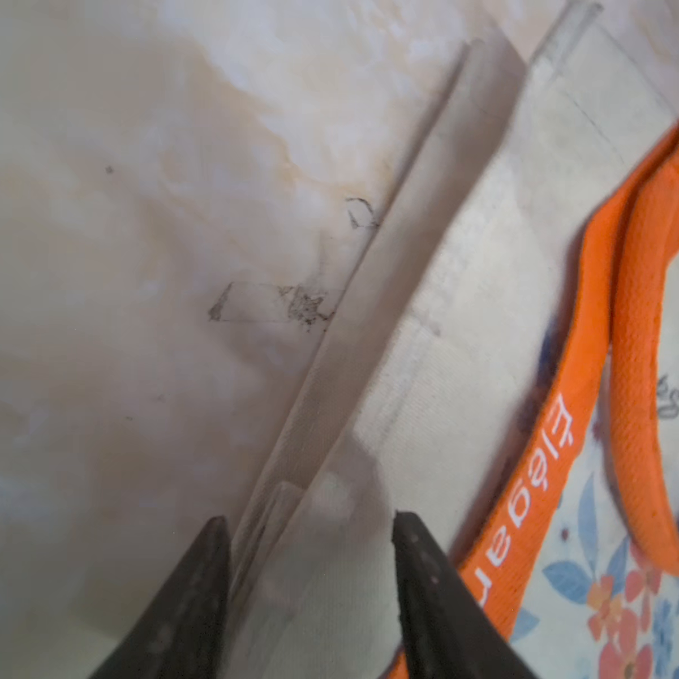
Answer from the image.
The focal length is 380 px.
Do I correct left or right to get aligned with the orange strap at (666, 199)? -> Should be right.
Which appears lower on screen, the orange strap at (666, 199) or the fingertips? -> The fingertips are lower in the image.
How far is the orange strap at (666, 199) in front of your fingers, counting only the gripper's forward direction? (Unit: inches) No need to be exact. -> About 4 inches, forward only.
